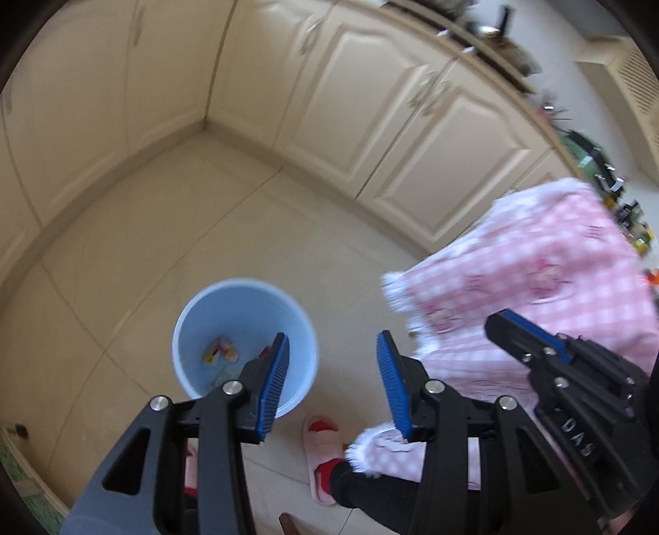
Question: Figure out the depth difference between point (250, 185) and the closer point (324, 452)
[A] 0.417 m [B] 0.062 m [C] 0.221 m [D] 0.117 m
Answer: A

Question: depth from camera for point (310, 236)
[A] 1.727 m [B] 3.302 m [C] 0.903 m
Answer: C

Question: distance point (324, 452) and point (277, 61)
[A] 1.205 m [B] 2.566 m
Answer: A

